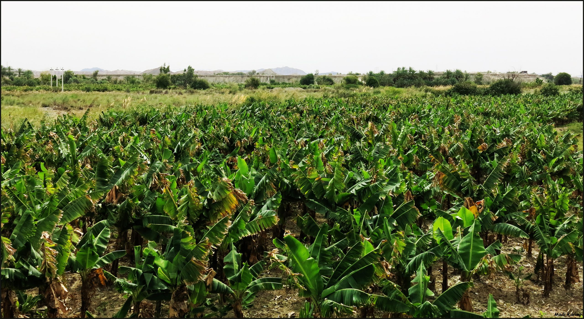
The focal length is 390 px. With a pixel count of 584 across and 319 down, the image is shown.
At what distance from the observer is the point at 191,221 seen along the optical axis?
577cm

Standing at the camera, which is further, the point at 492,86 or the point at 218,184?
the point at 492,86

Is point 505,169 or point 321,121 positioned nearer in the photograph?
point 505,169

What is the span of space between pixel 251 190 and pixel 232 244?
5.30 ft

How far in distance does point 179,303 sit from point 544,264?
6.09m

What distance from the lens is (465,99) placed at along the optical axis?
30328 mm

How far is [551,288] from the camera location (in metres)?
5.75

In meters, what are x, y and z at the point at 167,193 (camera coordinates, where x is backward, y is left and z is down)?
(-5.53, 1.76, 0.48)

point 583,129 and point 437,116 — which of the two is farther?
point 437,116

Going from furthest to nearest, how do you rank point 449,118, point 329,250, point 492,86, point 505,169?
1. point 492,86
2. point 449,118
3. point 505,169
4. point 329,250

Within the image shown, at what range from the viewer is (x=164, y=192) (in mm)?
5641

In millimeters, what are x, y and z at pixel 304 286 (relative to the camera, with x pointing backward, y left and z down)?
(-4598, -146, 1489)

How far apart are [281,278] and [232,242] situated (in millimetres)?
810

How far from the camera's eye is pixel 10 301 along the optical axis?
4523mm

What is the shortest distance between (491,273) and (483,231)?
5.96 feet

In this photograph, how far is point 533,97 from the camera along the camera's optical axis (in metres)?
33.8

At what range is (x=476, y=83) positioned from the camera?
67.3 metres

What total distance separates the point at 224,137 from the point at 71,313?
7.67 metres

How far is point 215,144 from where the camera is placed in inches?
485

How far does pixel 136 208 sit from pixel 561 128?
24918 mm

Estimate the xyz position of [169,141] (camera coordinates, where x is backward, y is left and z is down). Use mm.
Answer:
(-10617, 3337, -477)

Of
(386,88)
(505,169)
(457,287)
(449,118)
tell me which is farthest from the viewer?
(386,88)

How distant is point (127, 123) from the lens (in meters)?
16.2
